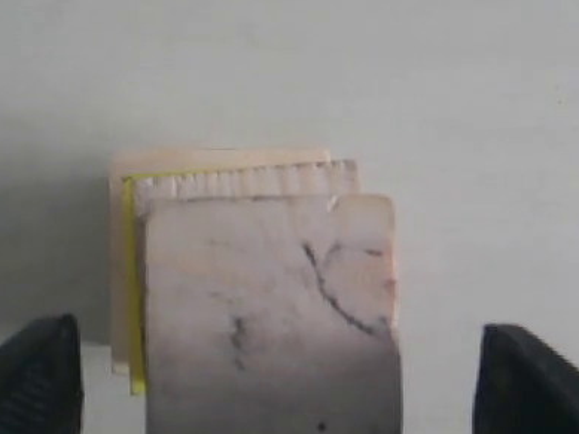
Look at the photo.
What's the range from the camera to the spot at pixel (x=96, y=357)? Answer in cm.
33.1 cm.

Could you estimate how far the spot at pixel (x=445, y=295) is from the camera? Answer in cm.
35.9 cm.

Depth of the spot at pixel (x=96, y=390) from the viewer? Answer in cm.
33.1 cm.

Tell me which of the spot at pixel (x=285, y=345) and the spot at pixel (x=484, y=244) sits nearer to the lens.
The spot at pixel (x=285, y=345).

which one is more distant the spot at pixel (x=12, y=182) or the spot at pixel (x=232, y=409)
The spot at pixel (x=12, y=182).

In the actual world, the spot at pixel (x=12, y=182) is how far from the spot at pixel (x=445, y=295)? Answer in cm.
21.0 cm.

